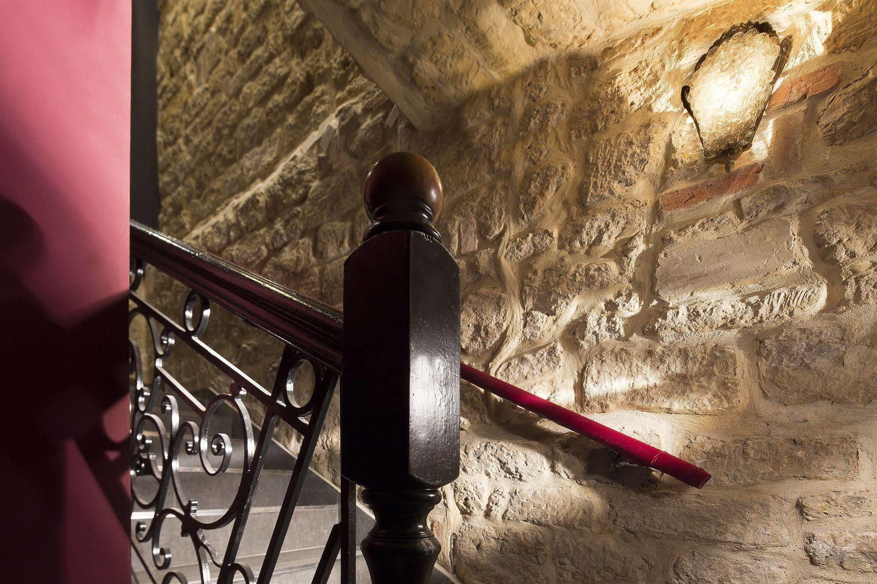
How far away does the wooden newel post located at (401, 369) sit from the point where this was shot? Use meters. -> The distance from the camera to the wooden newel post located at (401, 369) is 0.75m.
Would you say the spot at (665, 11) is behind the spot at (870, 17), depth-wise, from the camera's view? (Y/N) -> Y
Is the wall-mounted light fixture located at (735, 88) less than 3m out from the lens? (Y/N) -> Y
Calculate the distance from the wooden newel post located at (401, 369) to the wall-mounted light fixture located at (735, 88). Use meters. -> distance from the wooden newel post located at (401, 369) to the wall-mounted light fixture located at (735, 88) is roughly 1.03m
